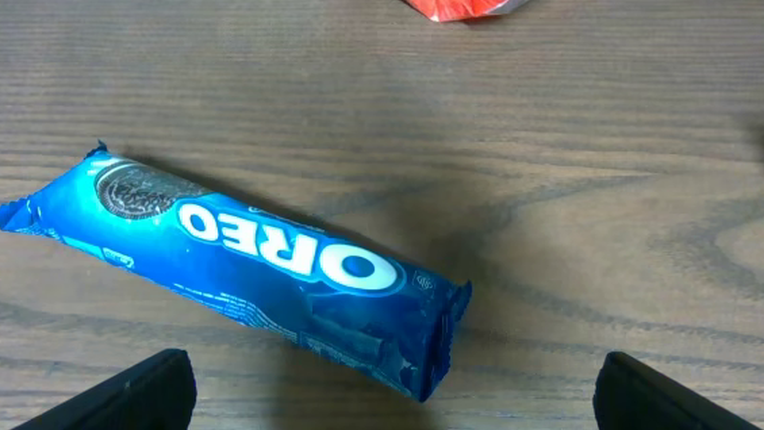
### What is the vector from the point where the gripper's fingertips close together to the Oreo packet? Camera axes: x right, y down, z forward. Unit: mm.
(-7, -2, 62)

